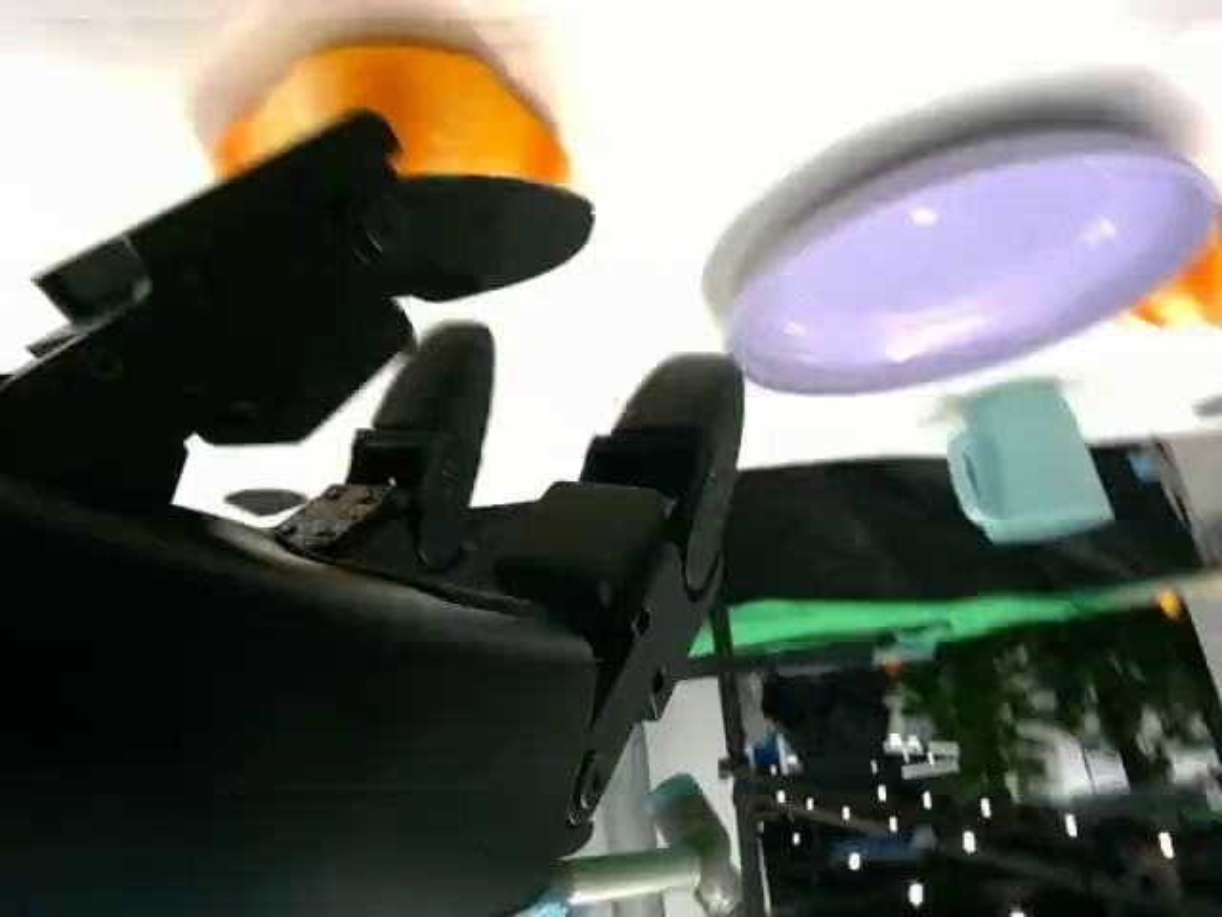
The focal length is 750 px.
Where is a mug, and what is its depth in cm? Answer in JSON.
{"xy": [1024, 476], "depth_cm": 49.2}
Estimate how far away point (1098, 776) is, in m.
3.768
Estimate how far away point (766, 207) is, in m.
0.275
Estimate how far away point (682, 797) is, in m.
1.390
